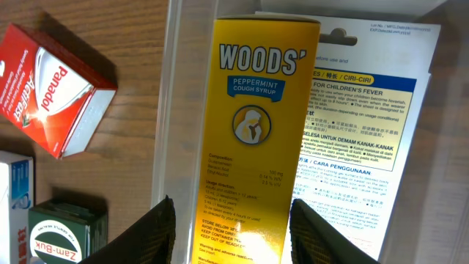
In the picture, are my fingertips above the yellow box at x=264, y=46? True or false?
false
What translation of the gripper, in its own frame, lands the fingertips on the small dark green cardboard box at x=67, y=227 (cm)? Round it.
14 centimetres left; 9 centimetres down; 8 centimetres forward
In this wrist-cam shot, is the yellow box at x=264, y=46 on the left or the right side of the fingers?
right
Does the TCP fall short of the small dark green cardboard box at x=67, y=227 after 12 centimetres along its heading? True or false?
false
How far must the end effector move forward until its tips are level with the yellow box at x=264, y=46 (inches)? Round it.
~1 inch
